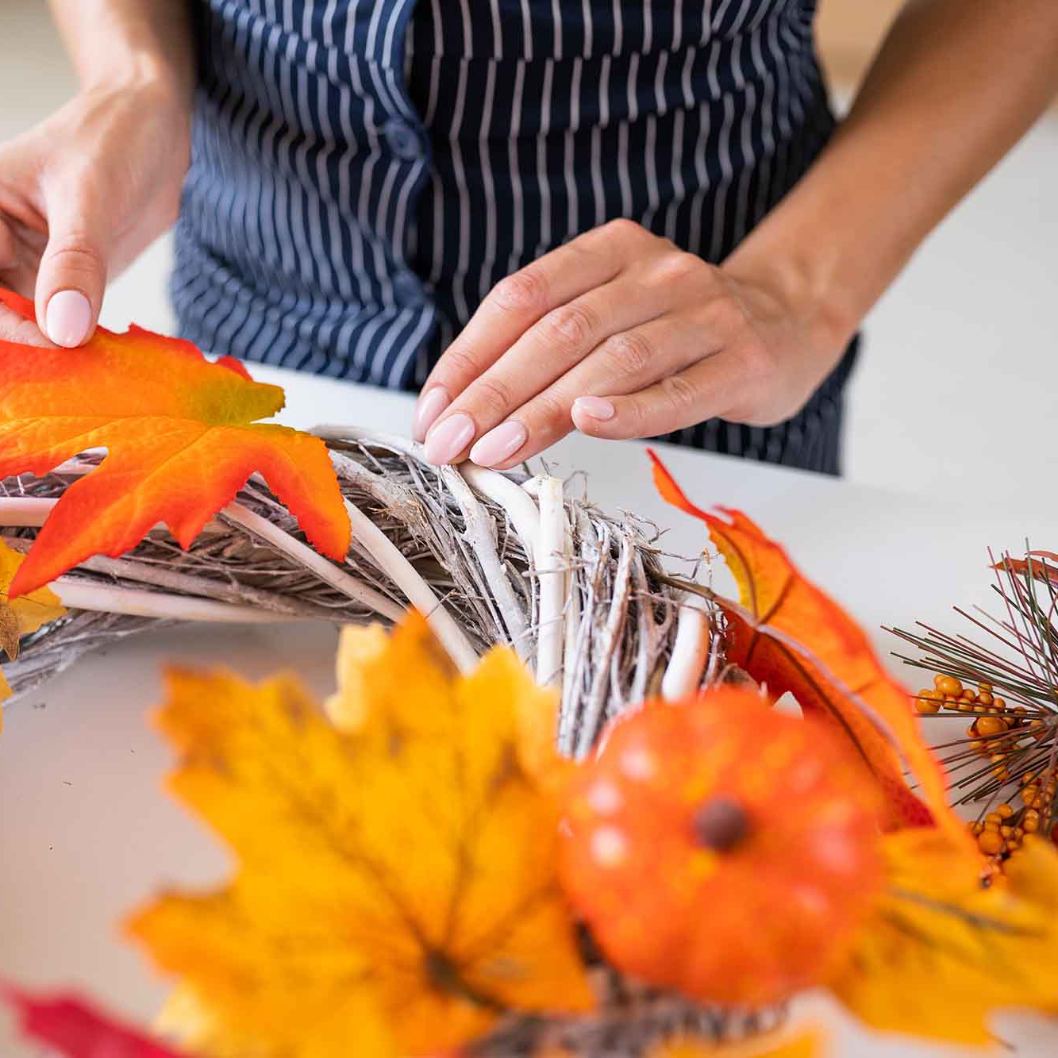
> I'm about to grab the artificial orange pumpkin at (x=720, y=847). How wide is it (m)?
0.071 m
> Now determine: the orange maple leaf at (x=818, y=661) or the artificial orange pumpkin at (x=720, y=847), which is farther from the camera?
the orange maple leaf
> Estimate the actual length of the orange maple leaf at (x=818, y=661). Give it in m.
0.136 m
